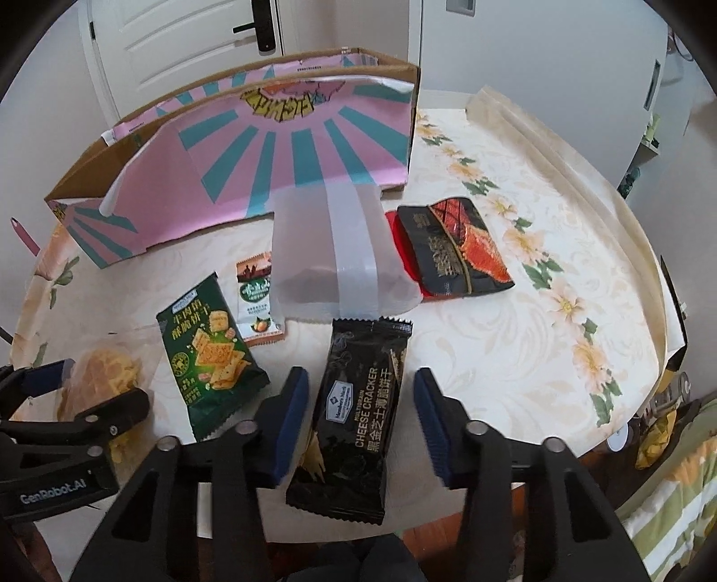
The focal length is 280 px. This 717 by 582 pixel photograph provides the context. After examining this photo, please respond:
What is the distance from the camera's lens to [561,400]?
0.11m

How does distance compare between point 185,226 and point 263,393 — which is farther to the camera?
point 185,226

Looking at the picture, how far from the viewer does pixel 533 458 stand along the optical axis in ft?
0.20

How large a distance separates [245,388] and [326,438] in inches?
1.74

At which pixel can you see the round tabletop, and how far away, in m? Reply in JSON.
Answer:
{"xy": [515, 313], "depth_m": 0.143}

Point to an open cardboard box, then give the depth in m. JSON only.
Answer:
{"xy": [251, 161], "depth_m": 0.153}

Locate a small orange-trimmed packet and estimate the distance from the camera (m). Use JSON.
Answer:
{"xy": [257, 299], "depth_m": 0.145}

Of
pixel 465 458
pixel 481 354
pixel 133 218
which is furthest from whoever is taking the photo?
pixel 133 218

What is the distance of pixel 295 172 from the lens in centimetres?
17.0

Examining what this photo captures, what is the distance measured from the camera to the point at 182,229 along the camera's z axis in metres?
0.18

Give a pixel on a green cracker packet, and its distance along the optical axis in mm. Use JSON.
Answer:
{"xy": [208, 353], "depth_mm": 126}

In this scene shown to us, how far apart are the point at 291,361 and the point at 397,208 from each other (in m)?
0.12

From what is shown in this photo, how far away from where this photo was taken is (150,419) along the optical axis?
0.11m

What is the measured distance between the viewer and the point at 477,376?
0.411 ft

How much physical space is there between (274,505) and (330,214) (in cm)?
14.7

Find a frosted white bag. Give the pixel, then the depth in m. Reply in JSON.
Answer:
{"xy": [332, 255], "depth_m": 0.127}

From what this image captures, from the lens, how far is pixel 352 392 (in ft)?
0.38

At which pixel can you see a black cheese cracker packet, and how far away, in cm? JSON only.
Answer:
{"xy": [353, 425], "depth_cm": 10.7}

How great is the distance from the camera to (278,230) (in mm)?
148

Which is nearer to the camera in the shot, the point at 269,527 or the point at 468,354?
the point at 269,527

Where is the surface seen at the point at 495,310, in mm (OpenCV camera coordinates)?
(78, 3, 145)

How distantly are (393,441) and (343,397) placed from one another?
0.03 metres

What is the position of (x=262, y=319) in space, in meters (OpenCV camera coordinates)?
(-0.052, 0.007, 0.142)
